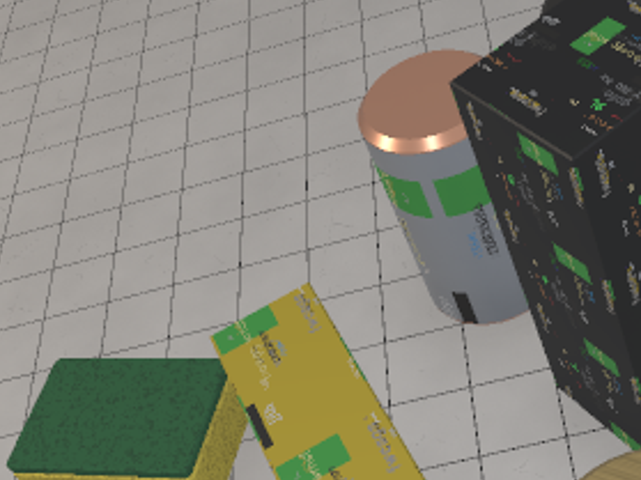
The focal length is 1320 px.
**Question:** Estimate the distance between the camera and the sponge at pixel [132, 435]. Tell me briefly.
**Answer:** That's 610 millimeters.

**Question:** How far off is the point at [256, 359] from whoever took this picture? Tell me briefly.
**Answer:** It's 430 millimeters away.

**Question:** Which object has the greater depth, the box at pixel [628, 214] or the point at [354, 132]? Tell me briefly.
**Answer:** Looks like the point at [354, 132].

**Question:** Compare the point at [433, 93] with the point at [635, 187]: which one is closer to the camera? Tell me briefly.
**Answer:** The point at [635, 187], I think.

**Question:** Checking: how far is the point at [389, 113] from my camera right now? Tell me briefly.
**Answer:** Its depth is about 569 millimeters.

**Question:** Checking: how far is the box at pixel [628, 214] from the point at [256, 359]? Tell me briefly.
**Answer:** 136 millimeters

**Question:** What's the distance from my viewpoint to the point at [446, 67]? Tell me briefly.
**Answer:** Estimated at 577 millimeters.

